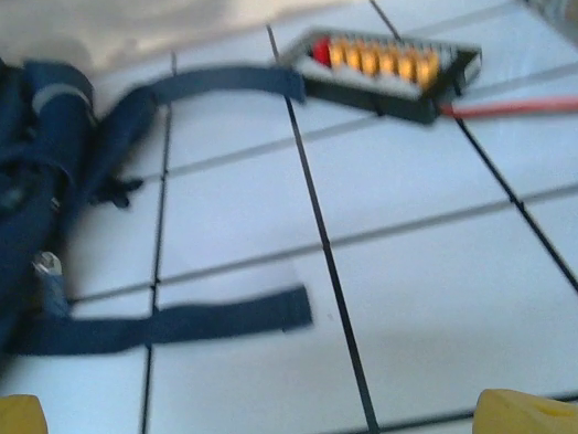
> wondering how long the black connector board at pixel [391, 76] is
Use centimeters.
Probably 14.2 centimeters.
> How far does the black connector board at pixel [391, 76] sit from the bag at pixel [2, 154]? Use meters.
About 0.259 meters apart.
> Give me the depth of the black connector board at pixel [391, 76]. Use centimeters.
29.2 centimeters, roughly.
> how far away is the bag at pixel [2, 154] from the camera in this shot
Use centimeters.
Roughly 27.4 centimeters.
